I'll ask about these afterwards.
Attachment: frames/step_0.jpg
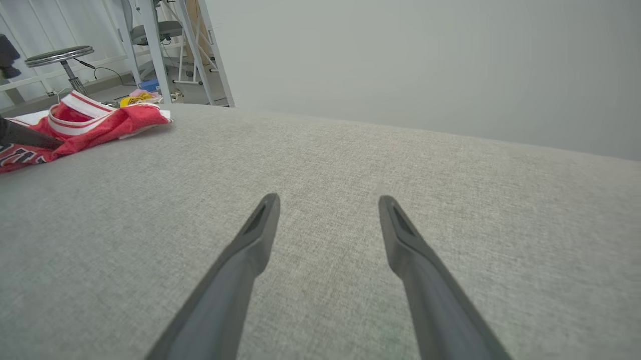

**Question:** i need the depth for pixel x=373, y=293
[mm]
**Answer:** 115

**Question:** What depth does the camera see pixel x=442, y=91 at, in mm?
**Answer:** 442

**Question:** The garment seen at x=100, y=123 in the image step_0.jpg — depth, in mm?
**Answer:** 294

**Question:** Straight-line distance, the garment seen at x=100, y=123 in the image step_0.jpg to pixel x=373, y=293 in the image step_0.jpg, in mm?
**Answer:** 368

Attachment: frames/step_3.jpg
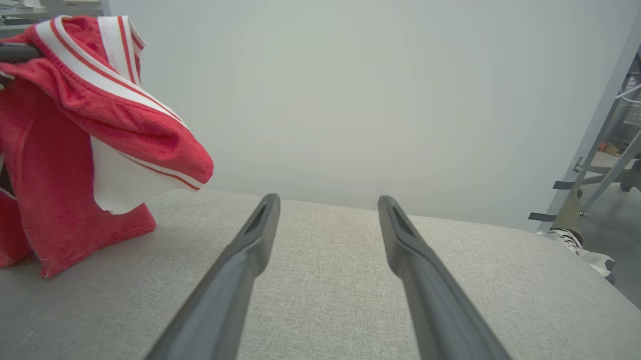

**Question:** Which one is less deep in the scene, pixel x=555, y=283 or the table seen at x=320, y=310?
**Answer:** table seen at x=320, y=310

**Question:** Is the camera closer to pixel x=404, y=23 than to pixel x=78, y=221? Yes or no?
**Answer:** no

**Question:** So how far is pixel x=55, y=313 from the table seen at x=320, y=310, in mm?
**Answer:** 263

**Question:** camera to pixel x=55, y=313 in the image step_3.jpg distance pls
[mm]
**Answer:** 226

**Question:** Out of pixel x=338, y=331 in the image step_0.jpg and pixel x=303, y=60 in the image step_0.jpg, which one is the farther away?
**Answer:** pixel x=303, y=60 in the image step_0.jpg

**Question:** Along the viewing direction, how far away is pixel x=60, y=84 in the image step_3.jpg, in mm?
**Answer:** 175

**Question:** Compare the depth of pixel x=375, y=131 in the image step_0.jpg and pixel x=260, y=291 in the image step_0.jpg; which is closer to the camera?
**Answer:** pixel x=260, y=291 in the image step_0.jpg

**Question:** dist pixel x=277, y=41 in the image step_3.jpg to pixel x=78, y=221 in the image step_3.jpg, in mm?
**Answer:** 495

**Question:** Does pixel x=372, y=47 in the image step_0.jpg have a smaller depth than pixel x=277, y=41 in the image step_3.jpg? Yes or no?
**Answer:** yes

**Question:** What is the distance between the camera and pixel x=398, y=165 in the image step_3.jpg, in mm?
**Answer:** 620

